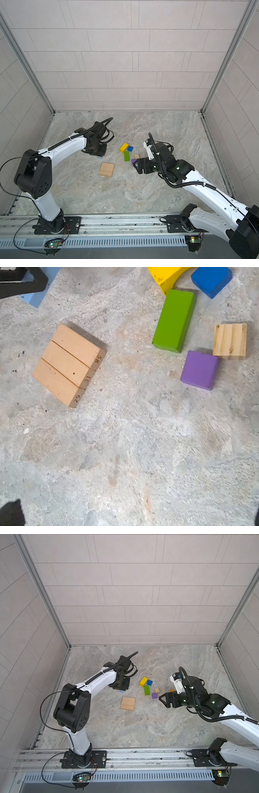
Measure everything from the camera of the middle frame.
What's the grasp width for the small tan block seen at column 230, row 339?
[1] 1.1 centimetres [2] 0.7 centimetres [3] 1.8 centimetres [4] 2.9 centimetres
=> [4]
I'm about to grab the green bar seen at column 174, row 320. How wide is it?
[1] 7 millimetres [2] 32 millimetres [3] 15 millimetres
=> [2]
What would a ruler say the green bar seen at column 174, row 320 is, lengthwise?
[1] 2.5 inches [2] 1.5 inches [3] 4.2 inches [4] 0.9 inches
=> [1]
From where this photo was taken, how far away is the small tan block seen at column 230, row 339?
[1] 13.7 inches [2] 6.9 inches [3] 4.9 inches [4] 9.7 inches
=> [4]
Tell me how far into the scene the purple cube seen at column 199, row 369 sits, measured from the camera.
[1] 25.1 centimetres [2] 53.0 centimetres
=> [1]
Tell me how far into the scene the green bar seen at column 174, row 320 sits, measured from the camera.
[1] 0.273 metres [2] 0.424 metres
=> [1]
